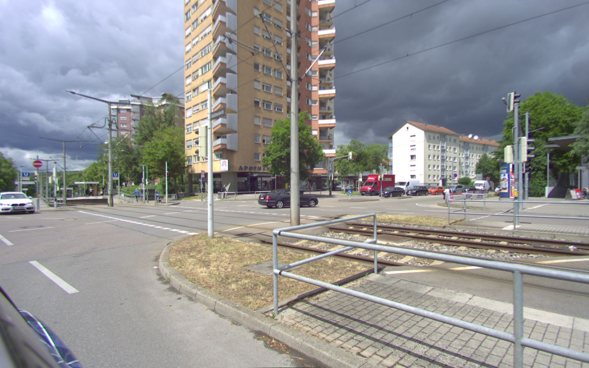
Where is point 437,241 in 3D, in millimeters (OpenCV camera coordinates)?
(4241, 1621, 8776)

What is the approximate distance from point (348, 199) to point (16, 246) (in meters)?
34.0

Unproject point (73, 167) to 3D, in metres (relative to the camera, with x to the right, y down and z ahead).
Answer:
(-34.51, -2.39, 48.84)

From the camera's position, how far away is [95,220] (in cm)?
1519

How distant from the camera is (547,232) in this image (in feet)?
29.5

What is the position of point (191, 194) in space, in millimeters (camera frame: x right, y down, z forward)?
(-17027, 2021, 52991)

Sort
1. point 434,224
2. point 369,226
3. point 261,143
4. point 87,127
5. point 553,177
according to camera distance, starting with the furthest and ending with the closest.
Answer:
point 261,143 → point 553,177 → point 87,127 → point 369,226 → point 434,224

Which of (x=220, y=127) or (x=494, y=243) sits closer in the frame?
(x=494, y=243)

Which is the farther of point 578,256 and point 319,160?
point 319,160

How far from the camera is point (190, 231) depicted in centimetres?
1047

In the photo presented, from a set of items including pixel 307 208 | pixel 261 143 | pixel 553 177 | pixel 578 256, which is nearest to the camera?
pixel 578 256

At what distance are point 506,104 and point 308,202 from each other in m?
13.5

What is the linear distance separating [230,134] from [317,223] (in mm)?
35939

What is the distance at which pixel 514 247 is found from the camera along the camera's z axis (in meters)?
7.47

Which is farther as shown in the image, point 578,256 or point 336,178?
point 336,178

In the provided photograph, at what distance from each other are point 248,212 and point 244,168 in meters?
27.9

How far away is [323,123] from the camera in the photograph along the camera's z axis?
58.2 metres

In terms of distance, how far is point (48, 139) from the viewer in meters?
46.6

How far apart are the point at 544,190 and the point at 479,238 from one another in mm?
36098

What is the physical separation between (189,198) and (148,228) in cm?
4014

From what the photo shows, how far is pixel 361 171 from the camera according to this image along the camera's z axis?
51.3 meters

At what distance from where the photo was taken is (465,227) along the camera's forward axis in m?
10.5

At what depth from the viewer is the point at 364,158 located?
68.8 meters
